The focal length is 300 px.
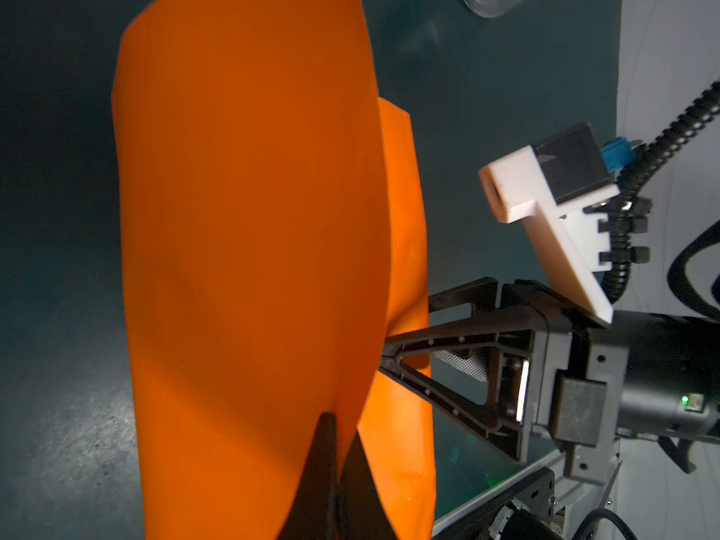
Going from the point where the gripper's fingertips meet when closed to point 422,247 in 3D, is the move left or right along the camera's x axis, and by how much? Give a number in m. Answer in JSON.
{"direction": "right", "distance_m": 0.044}

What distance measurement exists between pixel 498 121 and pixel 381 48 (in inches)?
5.82

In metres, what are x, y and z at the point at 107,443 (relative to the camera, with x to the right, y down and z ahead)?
(-0.146, 0.094, 0.165)

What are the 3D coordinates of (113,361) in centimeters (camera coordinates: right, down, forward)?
(-14.2, 4.9, 16.3)

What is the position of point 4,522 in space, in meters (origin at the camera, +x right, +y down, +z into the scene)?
(-0.184, 0.123, 0.144)

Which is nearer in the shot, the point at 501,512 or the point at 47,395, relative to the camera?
the point at 47,395

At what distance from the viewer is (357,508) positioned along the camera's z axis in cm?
6.4

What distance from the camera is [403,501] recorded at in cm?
18.0

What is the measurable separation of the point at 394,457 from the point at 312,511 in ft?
0.420

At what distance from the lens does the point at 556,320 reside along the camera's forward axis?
0.457 feet

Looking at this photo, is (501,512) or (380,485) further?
(501,512)

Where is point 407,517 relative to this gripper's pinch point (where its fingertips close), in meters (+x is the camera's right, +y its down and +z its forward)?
(0.036, 0.086, 0.087)

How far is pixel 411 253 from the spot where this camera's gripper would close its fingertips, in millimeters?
101

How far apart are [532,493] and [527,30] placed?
0.493 metres

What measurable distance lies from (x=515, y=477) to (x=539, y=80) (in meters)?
0.427

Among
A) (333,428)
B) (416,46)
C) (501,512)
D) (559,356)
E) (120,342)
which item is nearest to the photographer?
(333,428)

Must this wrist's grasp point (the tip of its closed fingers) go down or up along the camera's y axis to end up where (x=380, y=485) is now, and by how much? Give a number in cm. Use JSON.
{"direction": "down", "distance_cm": 6.3}

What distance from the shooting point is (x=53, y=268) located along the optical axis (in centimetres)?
14.5

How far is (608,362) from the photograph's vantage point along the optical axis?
0.434 ft

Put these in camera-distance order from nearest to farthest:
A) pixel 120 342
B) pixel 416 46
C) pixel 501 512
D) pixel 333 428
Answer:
1. pixel 333 428
2. pixel 120 342
3. pixel 416 46
4. pixel 501 512

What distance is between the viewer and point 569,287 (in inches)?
6.32

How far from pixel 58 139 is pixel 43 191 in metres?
0.027

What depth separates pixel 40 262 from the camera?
0.467ft

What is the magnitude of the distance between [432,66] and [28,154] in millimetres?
288

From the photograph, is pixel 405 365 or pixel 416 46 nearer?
pixel 405 365

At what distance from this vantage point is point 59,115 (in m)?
0.141

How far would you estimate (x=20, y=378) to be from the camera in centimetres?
14.2
